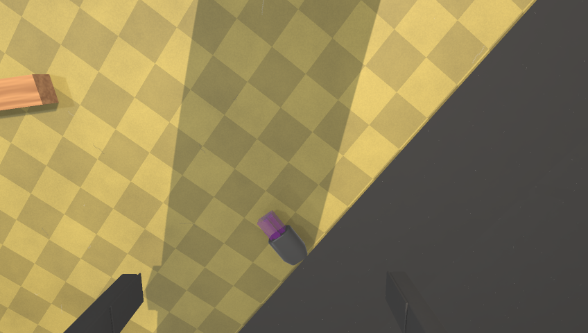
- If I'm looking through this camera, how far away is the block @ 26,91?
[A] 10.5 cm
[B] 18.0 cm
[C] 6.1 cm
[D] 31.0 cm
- [B] 18.0 cm
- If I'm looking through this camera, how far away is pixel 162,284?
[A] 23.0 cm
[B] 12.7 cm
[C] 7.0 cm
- [A] 23.0 cm
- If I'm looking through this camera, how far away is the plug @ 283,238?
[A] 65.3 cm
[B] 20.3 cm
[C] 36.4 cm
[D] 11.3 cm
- [B] 20.3 cm
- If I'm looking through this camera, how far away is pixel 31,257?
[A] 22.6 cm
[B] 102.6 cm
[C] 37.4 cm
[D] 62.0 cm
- [A] 22.6 cm
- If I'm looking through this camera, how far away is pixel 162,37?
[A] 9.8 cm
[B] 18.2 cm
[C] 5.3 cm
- [B] 18.2 cm
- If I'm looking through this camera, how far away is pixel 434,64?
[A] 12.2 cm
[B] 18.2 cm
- [B] 18.2 cm
